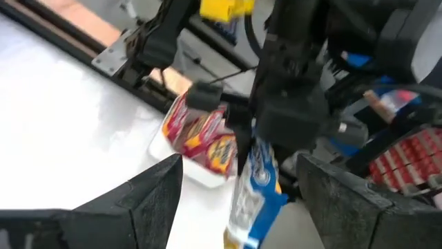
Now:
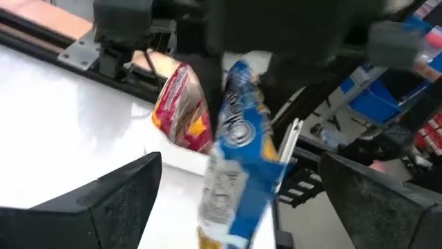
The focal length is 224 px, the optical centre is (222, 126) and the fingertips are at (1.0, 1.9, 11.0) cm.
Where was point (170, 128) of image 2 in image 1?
[175, 139]
